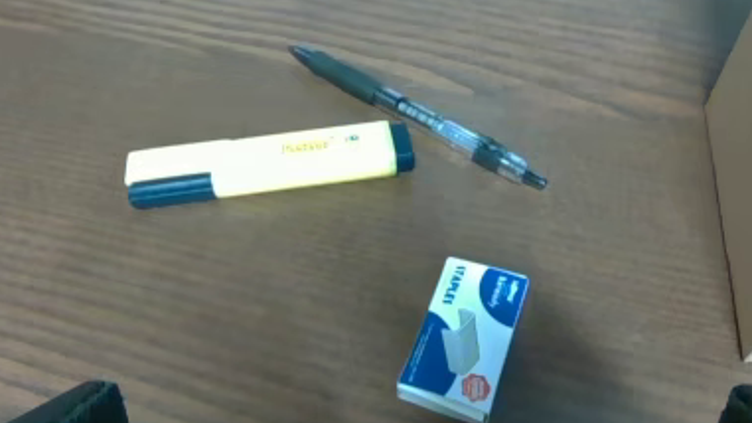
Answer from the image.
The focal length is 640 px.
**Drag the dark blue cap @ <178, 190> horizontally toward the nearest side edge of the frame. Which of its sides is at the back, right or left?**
Right

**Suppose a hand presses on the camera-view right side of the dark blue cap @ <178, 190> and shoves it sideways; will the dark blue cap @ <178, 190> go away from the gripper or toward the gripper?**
Away from the gripper

